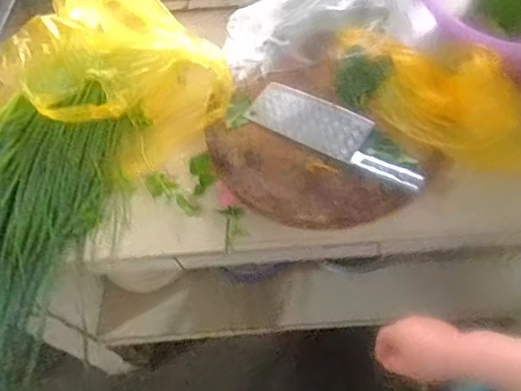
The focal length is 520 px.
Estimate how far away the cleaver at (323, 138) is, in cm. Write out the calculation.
Edges: (252, 101), (426, 178)
Physical span ~ 29.0 cm
Span in pixels = sqrt((426 - 252)**2 + (178 - 101)**2) = 190 px
Distance = focal length * physical span / span in pixels = 520 * 29.0 / 190 = 79.4 cm
